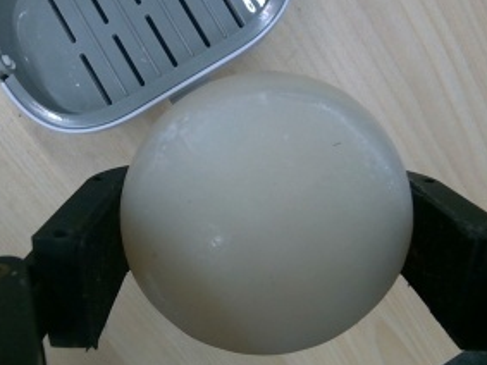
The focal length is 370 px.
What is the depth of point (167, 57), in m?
0.172
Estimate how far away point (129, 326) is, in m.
0.225
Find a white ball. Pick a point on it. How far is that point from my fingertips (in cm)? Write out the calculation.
Where the fingertips would meet: at (255, 197), depth ≈ 11.2 cm
White ball: at (265, 202), depth ≈ 7.5 cm
Forward = object depth - fingertip depth = 7.5 - 11.2 = -3.7 cm
Right of the fingertips ≈ -0.1 cm
Down from the fingertips ≈ -0.2 cm
Total distance = √(forward² + right² + down²) = √((-3.7)² + (-0.1)² + (-0.2)²) = 3.7 cm
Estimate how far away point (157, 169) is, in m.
0.077
